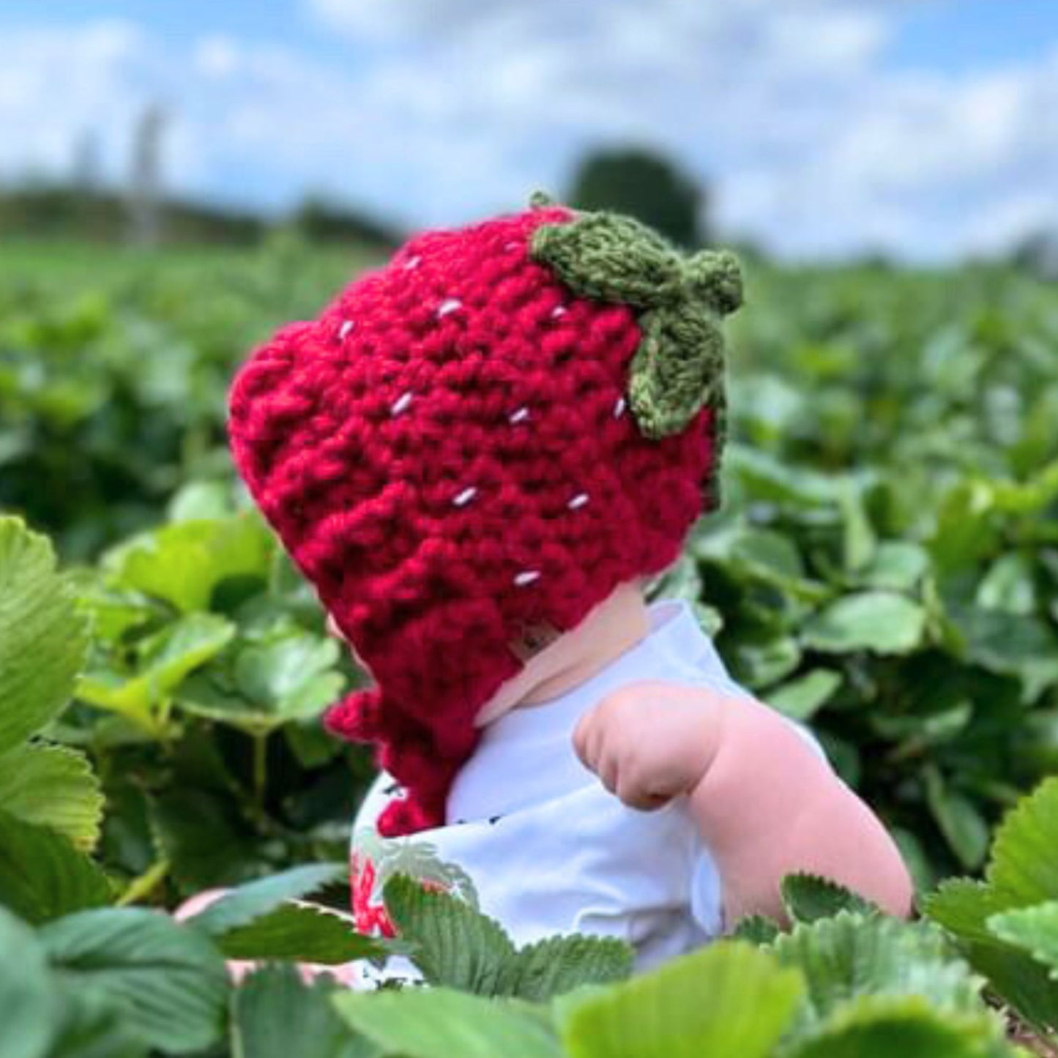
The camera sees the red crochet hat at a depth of 108.0 cm.
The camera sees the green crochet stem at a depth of 111.8 cm.
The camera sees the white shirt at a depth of 109.6 cm.
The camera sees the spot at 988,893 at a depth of 87.1 cm.
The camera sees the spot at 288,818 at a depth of 141.7 cm.
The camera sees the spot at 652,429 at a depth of 109.5 cm.
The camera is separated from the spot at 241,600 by 145.7 cm.
